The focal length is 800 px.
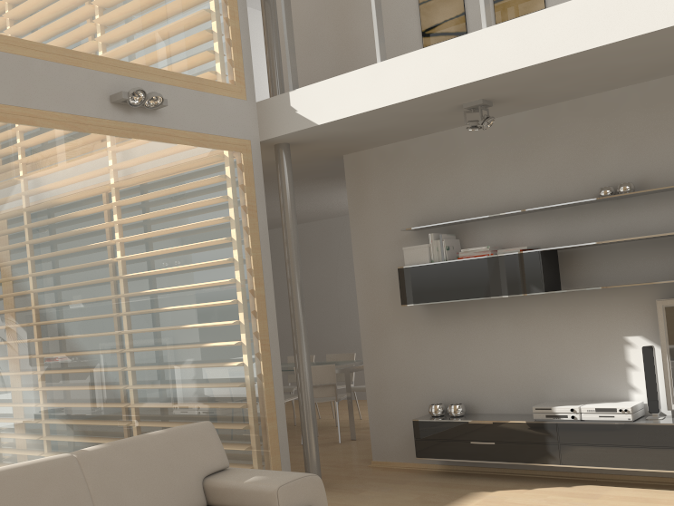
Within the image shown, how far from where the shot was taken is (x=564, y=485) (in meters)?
5.56

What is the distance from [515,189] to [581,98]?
2.58 ft

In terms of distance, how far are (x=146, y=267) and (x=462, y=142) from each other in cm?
266

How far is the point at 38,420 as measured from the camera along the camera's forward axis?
4.44 meters

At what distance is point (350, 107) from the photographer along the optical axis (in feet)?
18.4

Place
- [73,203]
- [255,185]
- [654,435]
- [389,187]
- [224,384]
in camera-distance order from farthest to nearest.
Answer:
[389,187] → [255,185] → [224,384] → [654,435] → [73,203]

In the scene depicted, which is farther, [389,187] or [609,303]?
[389,187]

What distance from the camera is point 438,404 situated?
6278mm

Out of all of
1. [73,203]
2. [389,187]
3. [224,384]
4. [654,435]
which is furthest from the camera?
[389,187]

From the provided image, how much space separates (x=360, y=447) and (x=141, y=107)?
409 cm

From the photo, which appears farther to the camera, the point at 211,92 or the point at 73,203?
the point at 211,92

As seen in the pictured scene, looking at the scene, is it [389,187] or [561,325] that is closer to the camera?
[561,325]

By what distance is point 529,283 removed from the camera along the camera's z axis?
18.5 ft

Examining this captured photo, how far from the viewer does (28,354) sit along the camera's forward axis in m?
4.44

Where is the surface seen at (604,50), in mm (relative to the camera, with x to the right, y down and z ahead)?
(1517, -1146, 4616)

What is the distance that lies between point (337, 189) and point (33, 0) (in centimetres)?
469

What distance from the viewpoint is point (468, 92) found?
5.28 metres

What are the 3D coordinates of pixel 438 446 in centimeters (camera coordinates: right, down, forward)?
(78, 148, 611)

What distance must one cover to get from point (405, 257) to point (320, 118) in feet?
4.28

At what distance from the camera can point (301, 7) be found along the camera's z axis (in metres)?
7.32

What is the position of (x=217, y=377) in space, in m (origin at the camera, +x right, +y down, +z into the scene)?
(-0.82, 0.86, 5.52)

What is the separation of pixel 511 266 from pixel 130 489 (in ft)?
10.3

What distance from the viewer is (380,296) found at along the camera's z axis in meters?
6.80
